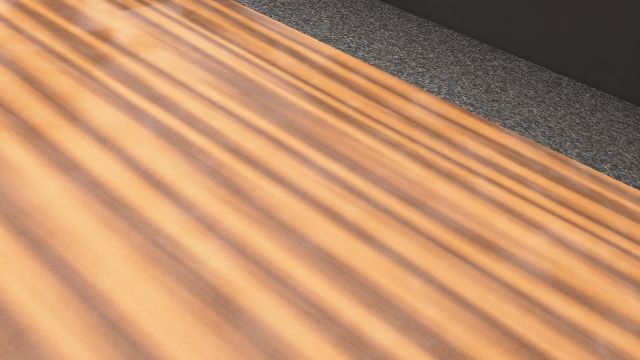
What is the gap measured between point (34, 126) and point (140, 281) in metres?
0.171

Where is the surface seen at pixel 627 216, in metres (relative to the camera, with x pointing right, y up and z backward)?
(0.278, -0.033, -0.405)

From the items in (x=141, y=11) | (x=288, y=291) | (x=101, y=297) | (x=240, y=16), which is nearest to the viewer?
(x=101, y=297)

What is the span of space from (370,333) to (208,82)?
292mm

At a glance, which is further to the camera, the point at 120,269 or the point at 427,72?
the point at 427,72

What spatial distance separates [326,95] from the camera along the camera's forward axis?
46.6cm

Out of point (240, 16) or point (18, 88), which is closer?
point (18, 88)

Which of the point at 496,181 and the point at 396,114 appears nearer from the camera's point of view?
the point at 496,181

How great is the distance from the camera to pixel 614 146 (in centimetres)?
247.6

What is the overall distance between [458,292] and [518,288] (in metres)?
0.048

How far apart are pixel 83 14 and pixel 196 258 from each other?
1.222 ft

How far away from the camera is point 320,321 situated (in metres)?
0.256

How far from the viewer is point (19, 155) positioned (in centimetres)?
30.9

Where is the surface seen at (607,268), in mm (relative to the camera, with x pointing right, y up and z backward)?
(221, -68, -343)

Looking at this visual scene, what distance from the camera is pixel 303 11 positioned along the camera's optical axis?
3.134 meters

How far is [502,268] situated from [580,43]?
131.78 inches

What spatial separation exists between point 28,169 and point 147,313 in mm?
144

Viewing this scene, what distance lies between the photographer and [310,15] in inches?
122.09

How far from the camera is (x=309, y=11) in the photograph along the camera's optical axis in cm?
315.9

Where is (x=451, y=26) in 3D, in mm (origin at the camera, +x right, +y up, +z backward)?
(1023, 1194, -3479)

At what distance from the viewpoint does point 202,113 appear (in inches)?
15.51

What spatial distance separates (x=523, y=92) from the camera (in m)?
2.809

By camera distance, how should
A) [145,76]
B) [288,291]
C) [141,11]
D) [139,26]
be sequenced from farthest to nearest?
[141,11] → [139,26] → [145,76] → [288,291]
